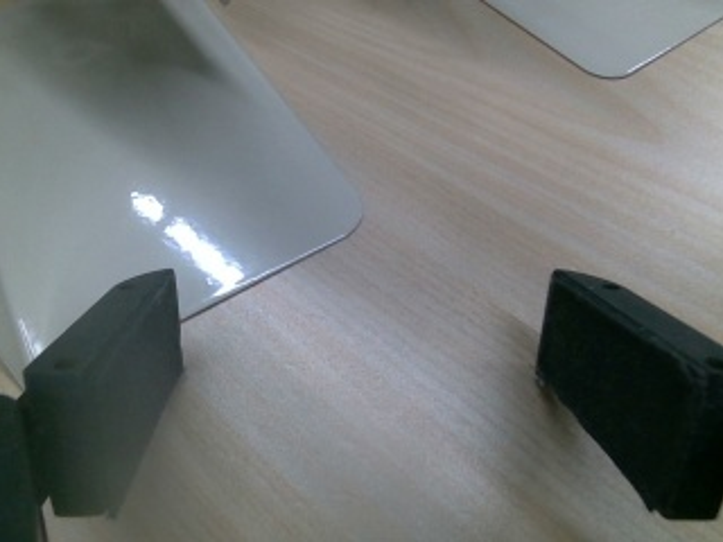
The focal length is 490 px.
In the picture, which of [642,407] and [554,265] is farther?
[554,265]

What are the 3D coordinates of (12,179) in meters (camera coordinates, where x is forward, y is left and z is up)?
(0.121, 0.092, 0.024)

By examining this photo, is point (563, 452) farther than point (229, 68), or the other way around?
point (229, 68)

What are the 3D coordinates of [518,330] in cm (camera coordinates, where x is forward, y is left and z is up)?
(11.1, -3.4, -1.3)

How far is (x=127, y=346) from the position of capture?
0.203 feet

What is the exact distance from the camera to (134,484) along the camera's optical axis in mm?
89

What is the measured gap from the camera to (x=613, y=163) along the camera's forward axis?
0.14 m

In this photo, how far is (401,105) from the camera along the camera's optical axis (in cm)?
14.3

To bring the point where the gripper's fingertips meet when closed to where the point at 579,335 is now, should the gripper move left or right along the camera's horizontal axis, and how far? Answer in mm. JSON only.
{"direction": "right", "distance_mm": 37}

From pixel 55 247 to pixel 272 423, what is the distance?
6.9 cm

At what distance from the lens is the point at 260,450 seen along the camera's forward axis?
0.09 metres

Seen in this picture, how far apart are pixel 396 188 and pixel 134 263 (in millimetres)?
68

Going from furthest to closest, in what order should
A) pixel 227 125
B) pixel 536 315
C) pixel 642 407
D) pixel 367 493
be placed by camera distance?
pixel 227 125
pixel 536 315
pixel 367 493
pixel 642 407

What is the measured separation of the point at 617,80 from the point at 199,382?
14.7cm

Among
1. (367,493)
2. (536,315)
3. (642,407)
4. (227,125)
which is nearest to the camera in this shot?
(642,407)

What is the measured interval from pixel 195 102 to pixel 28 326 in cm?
7.6

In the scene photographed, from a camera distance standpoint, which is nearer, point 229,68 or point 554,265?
point 554,265

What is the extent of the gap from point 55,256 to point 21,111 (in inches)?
2.12

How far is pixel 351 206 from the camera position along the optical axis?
124 millimetres

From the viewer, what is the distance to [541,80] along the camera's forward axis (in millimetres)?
152

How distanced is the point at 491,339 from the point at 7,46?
0.17 m

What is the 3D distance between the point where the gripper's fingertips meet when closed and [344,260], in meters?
0.01

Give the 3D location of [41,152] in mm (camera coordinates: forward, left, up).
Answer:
(126, 87, 32)

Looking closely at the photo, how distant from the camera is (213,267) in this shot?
0.11m

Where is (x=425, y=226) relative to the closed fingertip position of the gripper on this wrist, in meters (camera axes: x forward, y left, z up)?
(0.010, -0.017, 0.017)

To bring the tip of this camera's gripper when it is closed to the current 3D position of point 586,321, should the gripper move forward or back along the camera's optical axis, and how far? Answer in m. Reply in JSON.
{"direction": "back", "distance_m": 0.031}

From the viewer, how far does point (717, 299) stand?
11.9 centimetres
